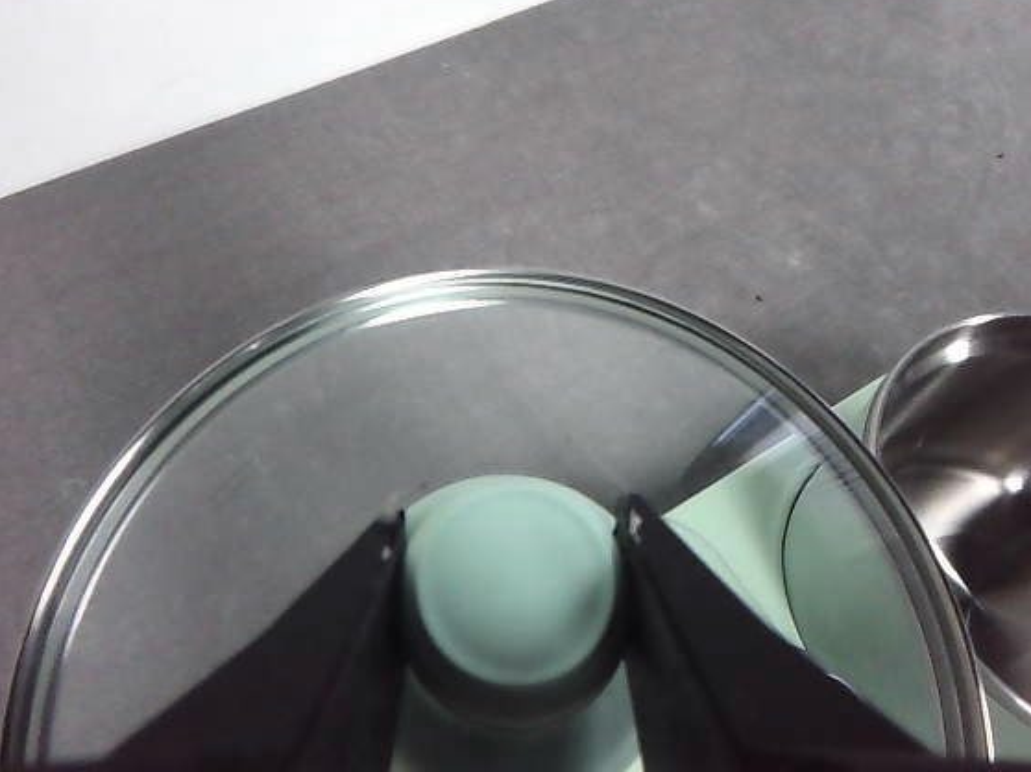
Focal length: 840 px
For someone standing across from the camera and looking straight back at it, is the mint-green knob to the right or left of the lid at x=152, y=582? Left.
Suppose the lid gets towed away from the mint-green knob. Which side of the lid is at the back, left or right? Right.
